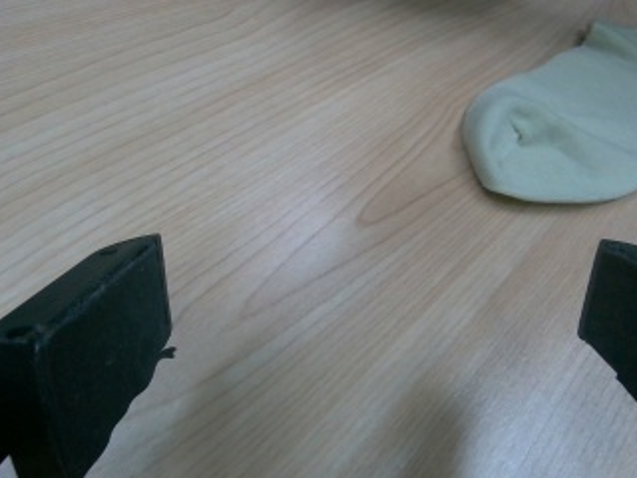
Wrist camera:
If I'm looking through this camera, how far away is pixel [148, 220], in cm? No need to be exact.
Approximately 14 cm.
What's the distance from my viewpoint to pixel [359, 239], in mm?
About 143 mm from the camera.
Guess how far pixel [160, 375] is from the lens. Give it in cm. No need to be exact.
I'd say 11 cm.
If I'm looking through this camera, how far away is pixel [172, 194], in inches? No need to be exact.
It's roughly 6 in from the lens.
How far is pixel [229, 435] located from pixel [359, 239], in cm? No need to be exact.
Just about 7 cm.
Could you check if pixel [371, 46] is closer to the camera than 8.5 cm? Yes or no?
no
